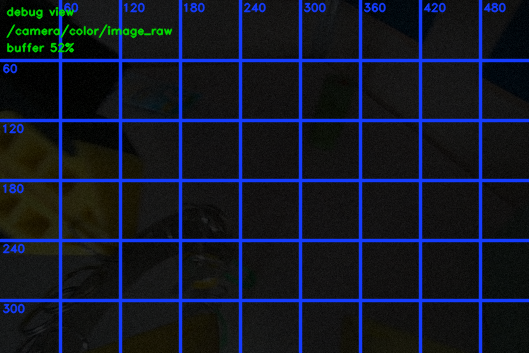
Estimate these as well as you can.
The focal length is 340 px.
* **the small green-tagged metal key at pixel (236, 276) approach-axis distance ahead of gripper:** 21.6 centimeters
